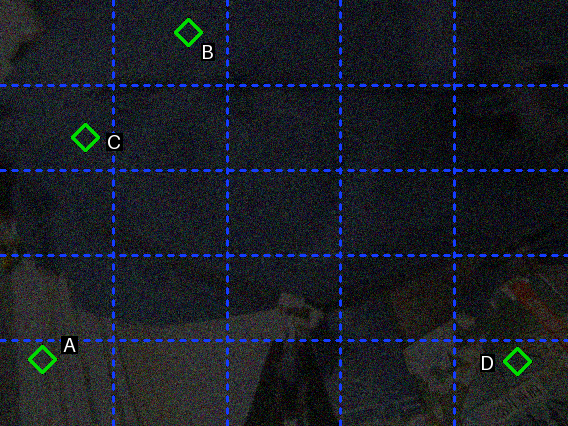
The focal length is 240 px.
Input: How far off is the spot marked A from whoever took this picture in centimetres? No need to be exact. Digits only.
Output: 32
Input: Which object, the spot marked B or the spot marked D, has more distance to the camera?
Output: spot marked D
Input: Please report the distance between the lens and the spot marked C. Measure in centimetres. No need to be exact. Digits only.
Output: 7
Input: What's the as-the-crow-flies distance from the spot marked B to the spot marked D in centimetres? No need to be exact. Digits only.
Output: 31
